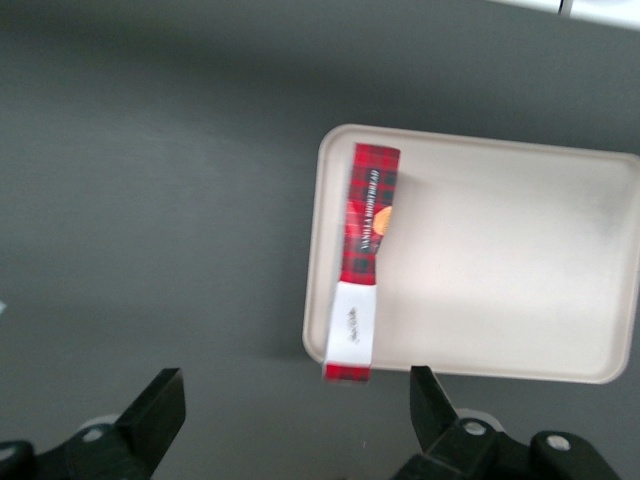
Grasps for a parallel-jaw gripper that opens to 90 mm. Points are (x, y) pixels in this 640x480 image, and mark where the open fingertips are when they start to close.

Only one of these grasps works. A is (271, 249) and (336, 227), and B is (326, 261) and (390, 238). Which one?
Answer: B

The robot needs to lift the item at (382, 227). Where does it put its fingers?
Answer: [[326, 261], [383, 267]]

